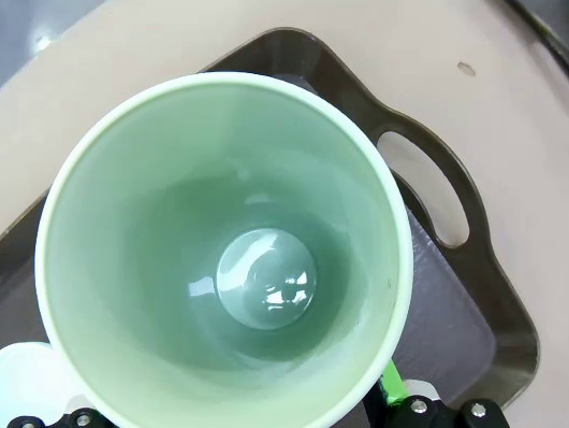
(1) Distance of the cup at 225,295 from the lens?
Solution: 201 millimeters
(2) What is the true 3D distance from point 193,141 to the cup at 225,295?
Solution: 112 millimeters
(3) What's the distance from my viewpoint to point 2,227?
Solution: 258 millimeters
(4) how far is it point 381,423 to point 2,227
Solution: 305 millimeters
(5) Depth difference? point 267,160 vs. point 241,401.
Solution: 22 millimeters
